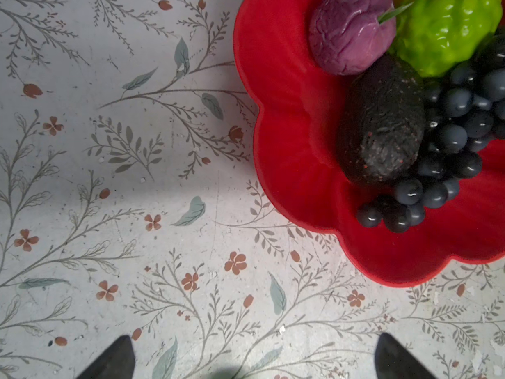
### Relative to the gripper, is the petalled red plastic bowl located at (475, 228) on the right or the left in this photo?
Right

### If you compare how far the bumpy lime-green fruit located at (453, 14) and the purple ball are from the gripper's fingertips, which one is farther?
The bumpy lime-green fruit

### Does 8 centimeters of forward motion overshoot the petalled red plastic bowl located at (475, 228), in terms of where the gripper's fingertips end up? True or false?
False

### Tell me whether the petalled red plastic bowl located at (475, 228) needs to go down or up in the image to reach the purple ball.
Up

